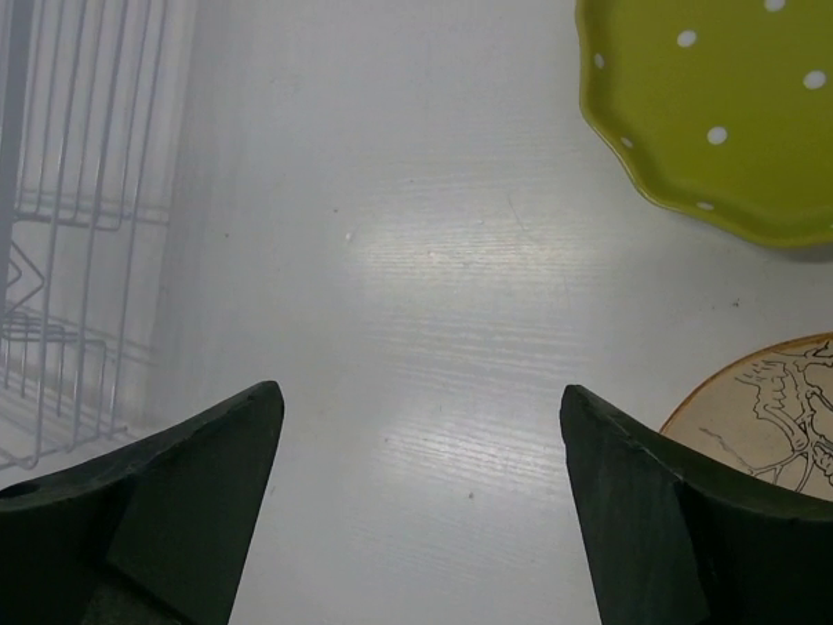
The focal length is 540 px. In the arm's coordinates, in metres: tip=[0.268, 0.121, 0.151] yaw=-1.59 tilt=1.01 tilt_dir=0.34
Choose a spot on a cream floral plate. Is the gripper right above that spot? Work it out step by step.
Cream floral plate: pixel (793, 414)
Going straight down, the gripper lands at: (565, 375)
Error right in the image ≈ 0.095 m
Error up in the image ≈ -0.013 m
Image right, in the arm's axes = (cos(yaw), sin(yaw)) = (cos(-1.59), sin(-1.59)) = (-0.019, -1.000)
Image up, in the arm's axes = (-sin(yaw), cos(yaw)) = (1.000, -0.019)
Move = error right * image right + error up * image up = 0.095 * (-0.019, -1.000) + (-0.013) * (1.000, -0.019) = (-0.015, -0.095) m
New position = tip + move = (0.268, 0.121) + (-0.015, -0.095) = (0.253, 0.026) m
Length of the move = sqrt((-0.015)^2 + (-0.095)^2) = 0.096 m
Lined up (within 0.02 m)? 0.096 >= 0.02, so no
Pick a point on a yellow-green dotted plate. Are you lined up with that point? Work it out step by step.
Yellow-green dotted plate: pixel (745, 112)
Going straight down, the gripper lands at: (565, 375)
Error right in the image ≈ 0.081 m
Error up in the image ≈ 0.113 m
Image right, in the arm's axes = (cos(yaw), sin(yaw)) = (cos(-1.59), sin(-1.59)) = (-0.019, -1.000)
Image up, in the arm's axes = (-sin(yaw), cos(yaw)) = (1.000, -0.019)
Move = error right * image right + error up * image up = 0.081 * (-0.019, -1.000) + 0.113 * (1.000, -0.019) = (0.111, -0.083) m
New position = tip + move = (0.268, 0.121) + (0.111, -0.083) = (0.379, 0.038) m
Length of the move = sqrt(0.111^2 + (-0.083)^2) = 0.139 m
Lined up (within 0.02 m)? 0.139 >= 0.02, so no
